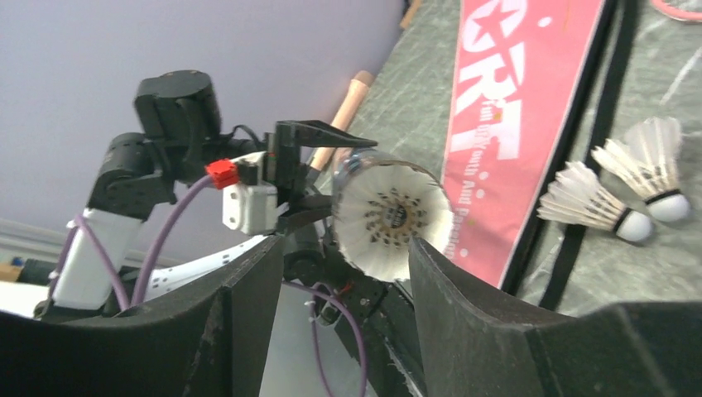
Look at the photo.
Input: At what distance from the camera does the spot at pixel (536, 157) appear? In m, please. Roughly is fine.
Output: Approximately 0.41 m.
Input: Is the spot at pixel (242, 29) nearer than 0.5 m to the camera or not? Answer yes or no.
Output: No
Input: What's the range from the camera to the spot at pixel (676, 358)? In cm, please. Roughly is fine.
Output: Maybe 3 cm.
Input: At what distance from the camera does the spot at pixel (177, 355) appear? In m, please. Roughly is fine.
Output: Around 0.06 m.
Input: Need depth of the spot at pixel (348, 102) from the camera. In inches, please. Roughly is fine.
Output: About 30 in from the camera.
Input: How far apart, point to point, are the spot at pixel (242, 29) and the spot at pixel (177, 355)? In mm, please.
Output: I'd say 693 mm.
